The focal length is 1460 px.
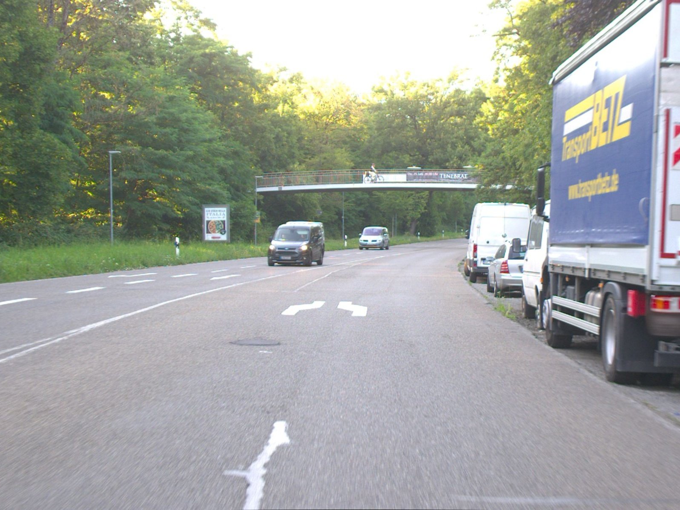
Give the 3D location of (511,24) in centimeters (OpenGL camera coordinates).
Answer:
(928, 1239, -7883)

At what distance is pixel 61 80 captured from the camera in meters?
61.9

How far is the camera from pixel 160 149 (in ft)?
255

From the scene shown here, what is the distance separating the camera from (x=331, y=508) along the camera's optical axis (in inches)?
315

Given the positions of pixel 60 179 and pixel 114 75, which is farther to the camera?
pixel 114 75

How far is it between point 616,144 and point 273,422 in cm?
634

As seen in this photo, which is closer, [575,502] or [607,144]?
[575,502]

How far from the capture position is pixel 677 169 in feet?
43.5

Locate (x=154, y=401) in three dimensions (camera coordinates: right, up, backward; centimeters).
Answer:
(-161, -126, -1266)

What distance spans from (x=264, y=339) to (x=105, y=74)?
61.6m

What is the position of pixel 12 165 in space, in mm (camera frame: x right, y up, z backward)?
(-13565, 3703, -60350)

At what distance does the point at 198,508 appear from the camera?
313 inches

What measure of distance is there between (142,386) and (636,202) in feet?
17.4

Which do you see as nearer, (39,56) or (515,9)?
(39,56)

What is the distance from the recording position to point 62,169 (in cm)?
6091

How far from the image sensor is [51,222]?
66.9 m

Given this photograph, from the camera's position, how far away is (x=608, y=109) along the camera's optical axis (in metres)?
16.8

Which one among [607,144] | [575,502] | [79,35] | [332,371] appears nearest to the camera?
[575,502]

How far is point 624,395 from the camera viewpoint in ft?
45.3

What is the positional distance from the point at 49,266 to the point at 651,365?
1129 inches

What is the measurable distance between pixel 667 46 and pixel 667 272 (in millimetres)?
2081

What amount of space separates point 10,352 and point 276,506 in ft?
31.3

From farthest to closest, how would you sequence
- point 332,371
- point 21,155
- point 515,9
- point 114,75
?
point 114,75 > point 515,9 > point 21,155 > point 332,371
